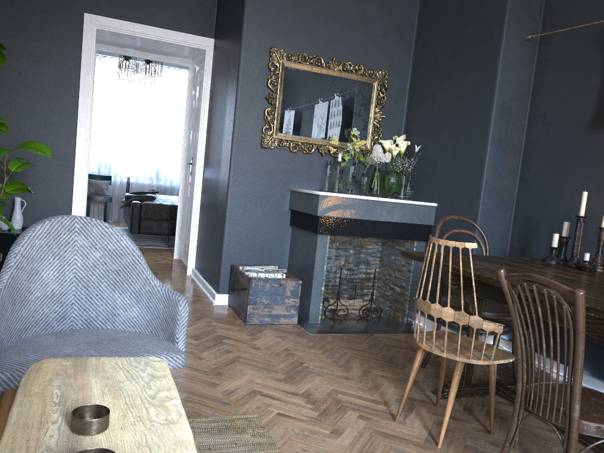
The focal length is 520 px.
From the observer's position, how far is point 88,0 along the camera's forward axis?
14.9ft

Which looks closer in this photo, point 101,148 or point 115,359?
point 115,359

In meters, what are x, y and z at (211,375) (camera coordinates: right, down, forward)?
(-0.46, 0.72, 2.66)

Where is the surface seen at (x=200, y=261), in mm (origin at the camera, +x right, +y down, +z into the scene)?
(-944, 249, 4880)

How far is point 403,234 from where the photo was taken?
400 centimetres

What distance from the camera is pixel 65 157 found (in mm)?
4645

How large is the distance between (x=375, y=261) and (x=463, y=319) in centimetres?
244

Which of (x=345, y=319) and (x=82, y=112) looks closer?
(x=345, y=319)

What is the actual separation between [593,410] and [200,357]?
195 cm

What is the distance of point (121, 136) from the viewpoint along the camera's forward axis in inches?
356

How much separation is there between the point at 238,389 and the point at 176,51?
403 centimetres

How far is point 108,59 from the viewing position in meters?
8.78

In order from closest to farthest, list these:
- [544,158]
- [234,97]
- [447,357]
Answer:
[447,357], [544,158], [234,97]

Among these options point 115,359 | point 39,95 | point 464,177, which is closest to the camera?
point 115,359

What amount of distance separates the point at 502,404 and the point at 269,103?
2.68 m

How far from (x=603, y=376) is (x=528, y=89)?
1.92 metres

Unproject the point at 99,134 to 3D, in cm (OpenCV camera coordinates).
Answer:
(-343, -171, 887)

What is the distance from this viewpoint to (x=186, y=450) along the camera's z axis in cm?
89

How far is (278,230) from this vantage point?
4245 mm

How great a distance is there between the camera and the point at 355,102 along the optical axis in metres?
4.32

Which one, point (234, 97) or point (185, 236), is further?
point (185, 236)

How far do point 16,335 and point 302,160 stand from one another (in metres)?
2.85

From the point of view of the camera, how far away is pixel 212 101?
15.9 ft
